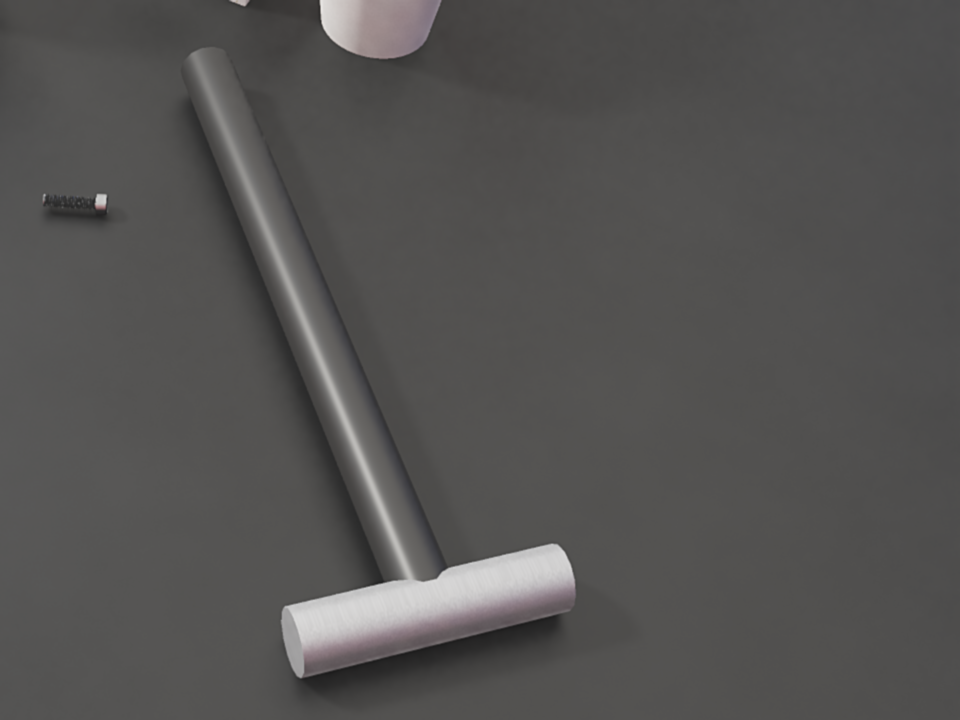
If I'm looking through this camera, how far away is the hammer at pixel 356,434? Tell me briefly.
Approximately 74.1 cm.

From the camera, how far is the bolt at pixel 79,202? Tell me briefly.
Roughly 82.2 cm from the viewpoint.

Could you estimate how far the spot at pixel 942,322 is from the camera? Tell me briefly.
It's about 87.1 cm away.

